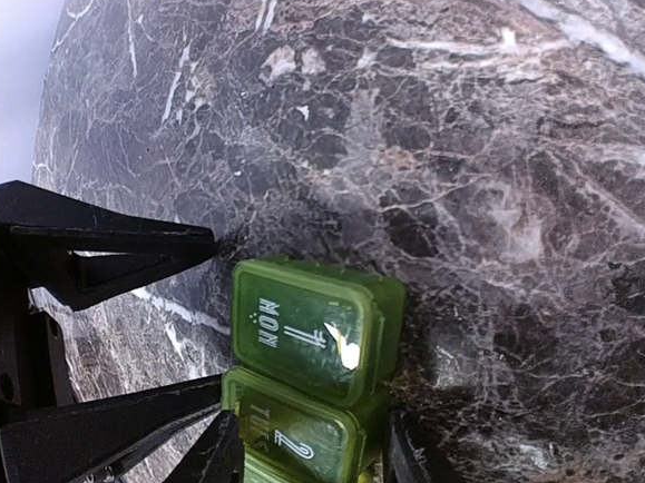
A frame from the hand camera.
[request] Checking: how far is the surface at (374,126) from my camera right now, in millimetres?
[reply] 97 millimetres
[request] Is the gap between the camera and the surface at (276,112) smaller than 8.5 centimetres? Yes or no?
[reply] No
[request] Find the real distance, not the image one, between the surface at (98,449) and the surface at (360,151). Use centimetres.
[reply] 10.2 centimetres
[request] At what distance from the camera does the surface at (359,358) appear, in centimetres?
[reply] 7.5 centimetres
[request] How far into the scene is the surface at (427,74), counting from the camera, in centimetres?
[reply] 8.6 centimetres
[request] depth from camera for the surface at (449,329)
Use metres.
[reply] 0.087 metres
